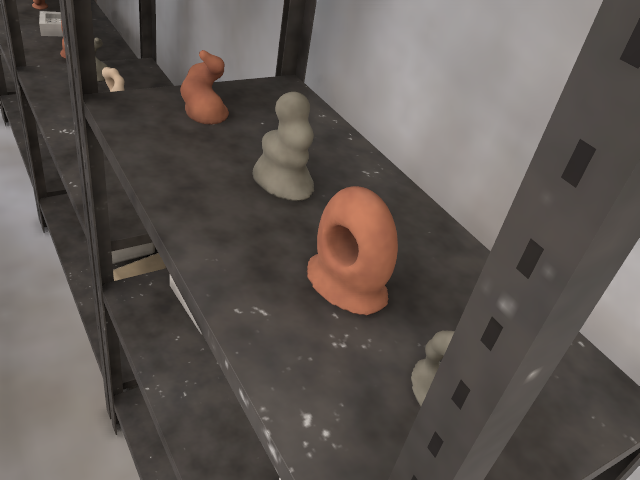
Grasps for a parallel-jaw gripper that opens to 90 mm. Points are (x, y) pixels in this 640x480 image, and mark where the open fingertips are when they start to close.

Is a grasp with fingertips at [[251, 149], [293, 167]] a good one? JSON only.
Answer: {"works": false, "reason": "misses"}

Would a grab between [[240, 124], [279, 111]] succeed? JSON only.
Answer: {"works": false, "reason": "slips"}

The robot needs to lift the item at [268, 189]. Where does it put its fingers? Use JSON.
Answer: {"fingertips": [[267, 108], [311, 123]]}

